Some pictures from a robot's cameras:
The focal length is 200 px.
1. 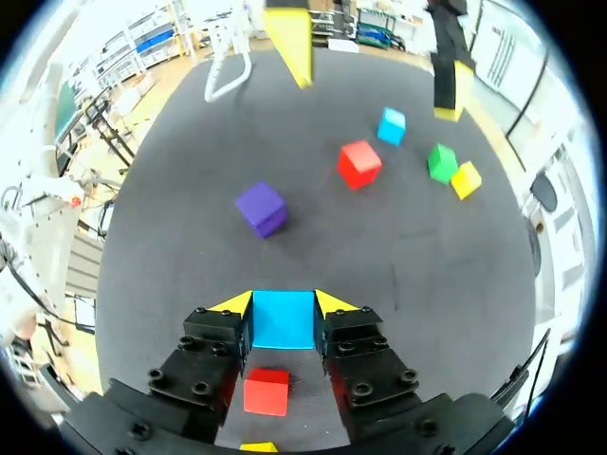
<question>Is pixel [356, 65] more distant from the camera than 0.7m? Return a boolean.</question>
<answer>false</answer>
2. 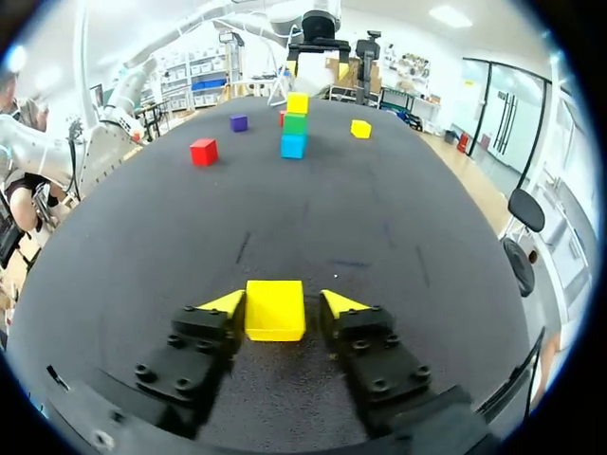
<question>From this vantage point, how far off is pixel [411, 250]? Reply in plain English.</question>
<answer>Looks like 0.163m.</answer>
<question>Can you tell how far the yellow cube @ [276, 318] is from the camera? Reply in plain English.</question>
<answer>I'd estimate 0.092m.</answer>
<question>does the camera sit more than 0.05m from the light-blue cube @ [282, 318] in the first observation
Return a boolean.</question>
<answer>true</answer>
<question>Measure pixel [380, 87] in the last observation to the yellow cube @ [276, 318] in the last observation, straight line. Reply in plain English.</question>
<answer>4.171m</answer>
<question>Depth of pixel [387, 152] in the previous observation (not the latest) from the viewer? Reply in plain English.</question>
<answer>It's roughly 0.214m from the lens.</answer>
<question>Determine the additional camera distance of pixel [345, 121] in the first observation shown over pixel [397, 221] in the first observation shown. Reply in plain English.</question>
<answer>About 0.058m.</answer>
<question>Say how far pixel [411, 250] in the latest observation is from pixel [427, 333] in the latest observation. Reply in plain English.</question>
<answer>That's roughly 0.082m.</answer>
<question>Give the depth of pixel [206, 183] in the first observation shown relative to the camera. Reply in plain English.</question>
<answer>Approximately 0.201m.</answer>
